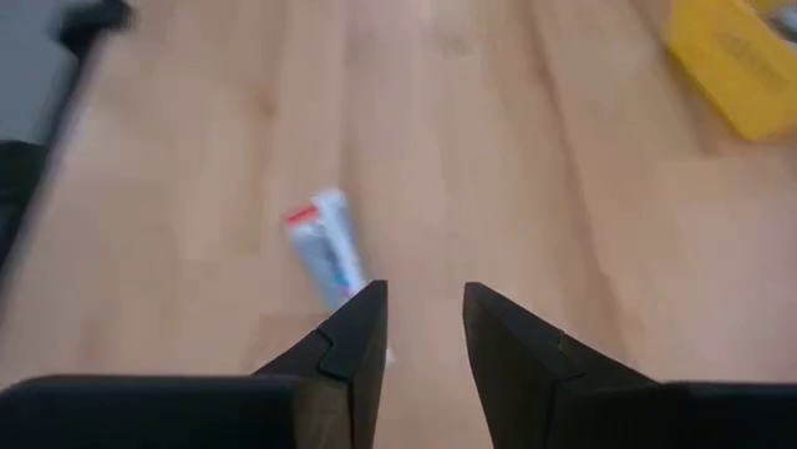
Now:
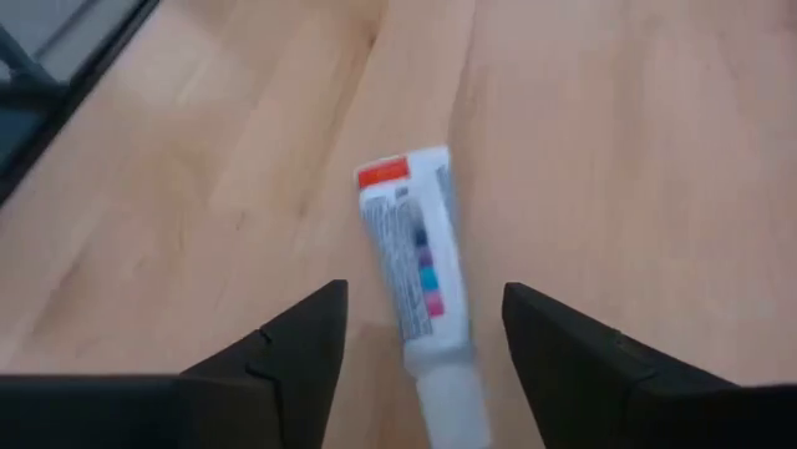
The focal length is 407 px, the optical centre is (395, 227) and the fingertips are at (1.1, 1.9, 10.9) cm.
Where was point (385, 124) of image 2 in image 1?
[296, 177]
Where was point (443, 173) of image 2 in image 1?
[344, 209]
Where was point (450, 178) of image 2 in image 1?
[348, 211]
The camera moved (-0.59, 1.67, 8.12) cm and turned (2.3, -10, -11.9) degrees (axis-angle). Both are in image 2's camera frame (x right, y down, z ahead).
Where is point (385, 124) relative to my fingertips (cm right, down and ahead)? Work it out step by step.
Match in image 1: (296, 177)
Lens distortion: small
Corrected for the turn = (296, 177) rotated by (-2.3, 10, 11.9) degrees = (379, 183)
Disparity in y = 183 − 124 = 59 px
Pixels from centre = 183 − 227 = -44 px
Depth = (focal length × move down − pixels from centre × move ahead) / disparity = (407 × 1.67 − (-44) × 8.12) / 59 = (679.69 − (-357.28)) / 59 = 1036.97 / 59 = 17.6 cm
Right of the camera = (x − centre x) × depth / focal length = (385 − 395) × 17.6 / 407 = -0.4 cm
Down from the camera = (y − centre y) × depth / focal length = (124 − 227) × 17.6 / 407 = -4.5 cm
From the fingertips = (right, down, depth) − fingertips = (-0.4, -4.5, 17.6) − (1.1, 1.9, 10.9) = (-1.5, -6.4, 6.7) cm
Between the fingers? no
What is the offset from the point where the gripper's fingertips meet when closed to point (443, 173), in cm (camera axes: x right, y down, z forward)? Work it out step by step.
Match in image 1: (344, 209)
Lens distortion: small
Corrected for the turn = (344, 209) rotated by (-2.3, 10, 11.9) degrees = (418, 223)
Disparity in y = 223 − 173 = 50 px
Pixels from centre = 223 − 227 = -4 px
Depth = (focal length × move down − pixels from centre × move ahead) / disparity = (407 × 1.67 − (-4) × 8.12) / 50 = (679.69 − (-32.48)) / 50 = 712.17 / 50 = 14.2 cm
Right of the camera = (x − centre x) × depth / focal length = (443 − 395) × 14.2 / 407 = 1.7 cm
Down from the camera = (y − centre y) × depth / focal length = (173 − 227) × 14.2 / 407 = -1.9 cm
From the fingertips = (right, down, depth) − fingertips = (1.7, -1.9, 14.2) − (1.1, 1.9, 10.9) = (0.6, -3.8, 3.3) cm
Between the fingers? no
